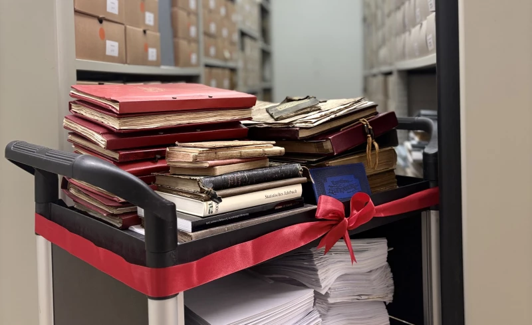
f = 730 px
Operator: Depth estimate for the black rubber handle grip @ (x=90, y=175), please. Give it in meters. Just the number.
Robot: 1.208
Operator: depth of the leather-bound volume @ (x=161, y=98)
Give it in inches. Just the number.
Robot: 55.0
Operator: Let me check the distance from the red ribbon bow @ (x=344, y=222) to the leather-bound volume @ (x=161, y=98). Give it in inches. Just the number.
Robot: 16.7
